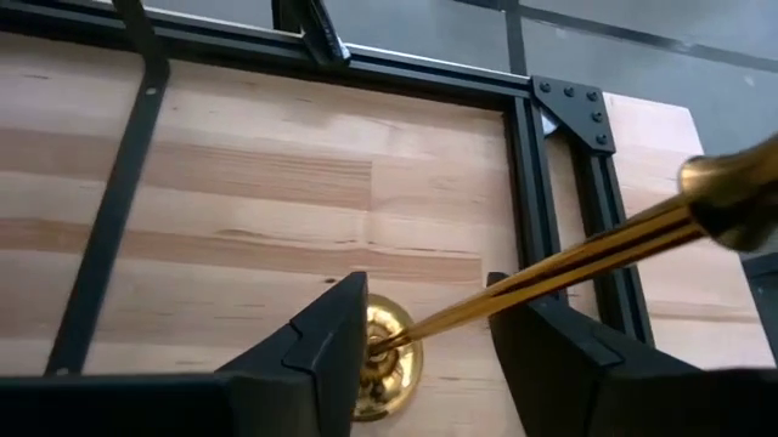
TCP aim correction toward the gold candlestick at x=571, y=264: 0.021m right, then 0.024m up
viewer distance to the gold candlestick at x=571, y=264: 0.069m
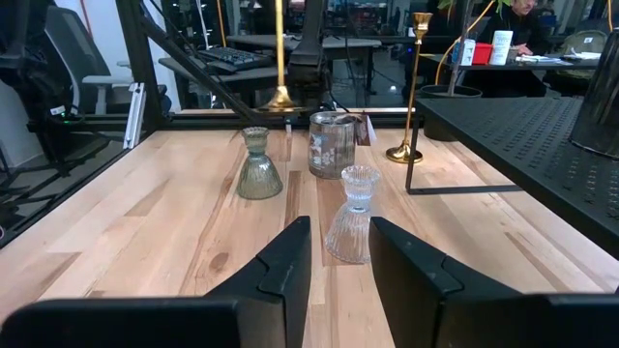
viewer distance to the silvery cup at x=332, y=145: 0.486m
